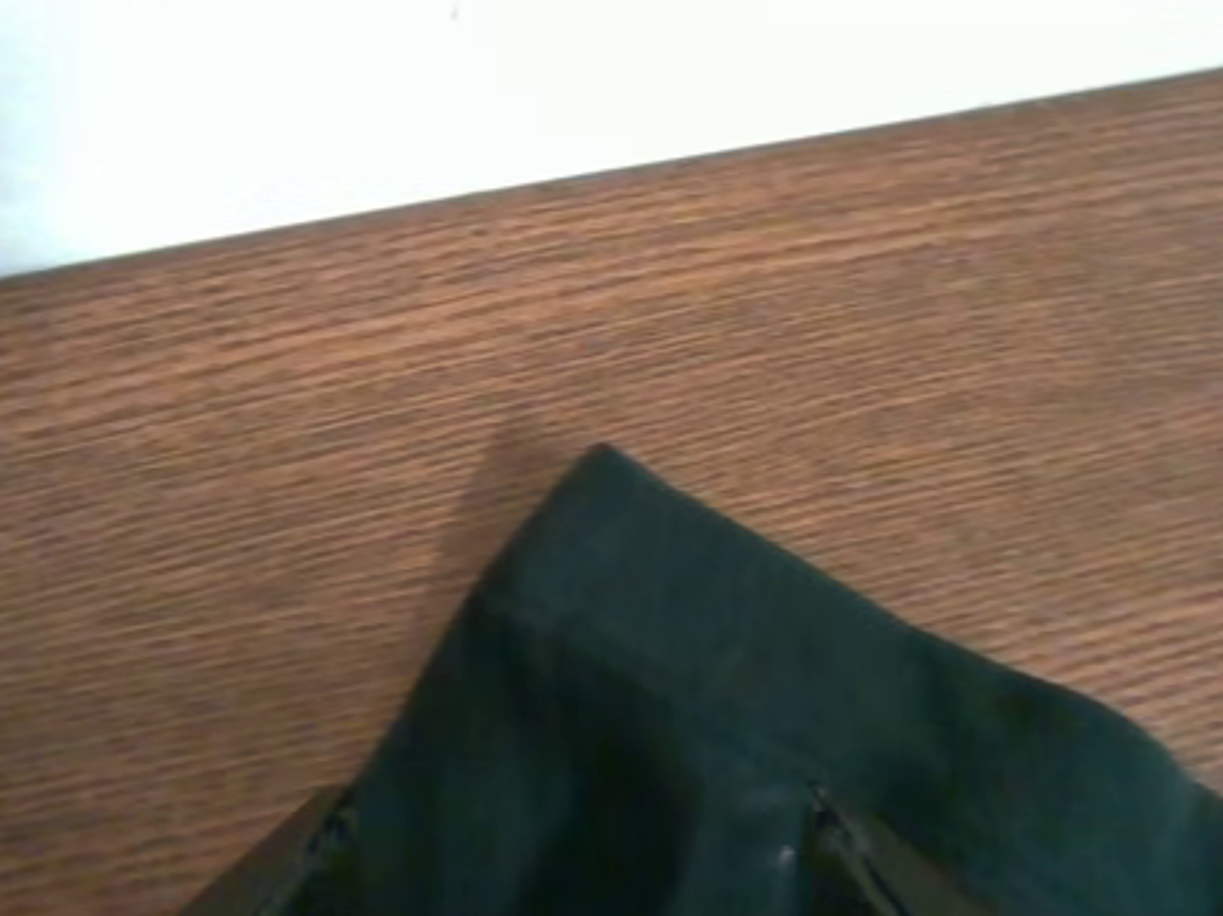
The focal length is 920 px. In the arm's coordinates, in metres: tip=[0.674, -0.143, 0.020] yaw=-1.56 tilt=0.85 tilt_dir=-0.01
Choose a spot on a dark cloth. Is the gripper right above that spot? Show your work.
Dark cloth: at (672, 680)
Spot straight below the gripper: (576, 842)
Error right in the picture ≈ 0.012 m
Error up in the picture ≈ 0.021 m
Picture right, in the arm's axes = (cos(yaw), sin(yaw)) = (cos(-1.56), sin(-1.56)) = (0.011, -1.000)
Picture up, in the arm's axes = (-sin(yaw), cos(yaw)) = (1.000, 0.011)
Move = error right × picture right + error up × picture up = 0.012 × (0.011, -1.000) + 0.021 × (1.000, 0.011) = (0.021, -0.012) m
New position = tip + move = (0.674, -0.143) + (0.021, -0.012) = (0.695, -0.155) m
Distance to move = √(0.021² + (-0.012)²) = 0.024 m
Lined up (within 0.02 m)? 0.024 ≥ 0.02, so no
